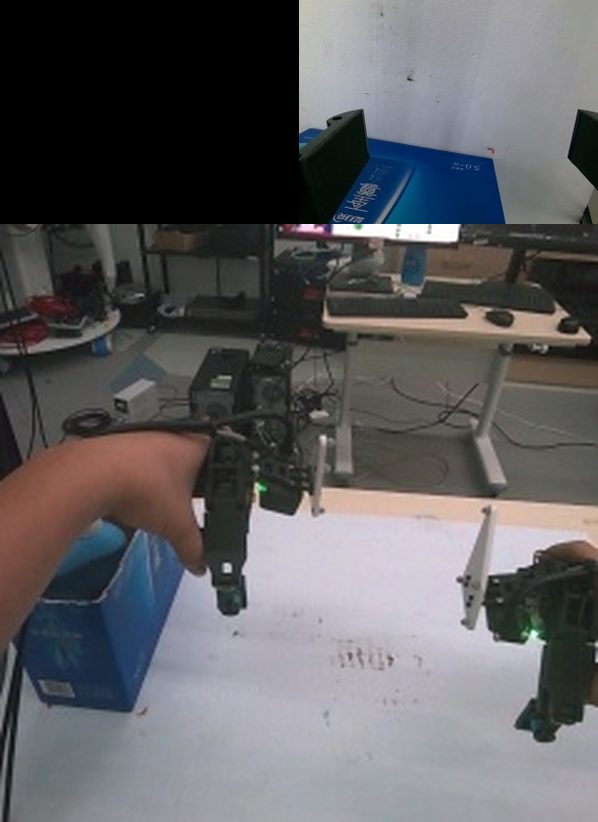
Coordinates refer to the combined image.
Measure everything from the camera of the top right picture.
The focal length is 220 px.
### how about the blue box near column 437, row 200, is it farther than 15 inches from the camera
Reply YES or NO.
NO.

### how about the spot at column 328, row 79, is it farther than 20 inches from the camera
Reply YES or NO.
NO.

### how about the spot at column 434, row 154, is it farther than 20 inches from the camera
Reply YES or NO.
NO.

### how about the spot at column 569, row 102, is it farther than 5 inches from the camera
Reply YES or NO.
YES.

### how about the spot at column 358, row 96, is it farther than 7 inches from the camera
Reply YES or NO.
YES.

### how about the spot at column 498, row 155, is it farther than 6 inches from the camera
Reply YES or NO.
YES.

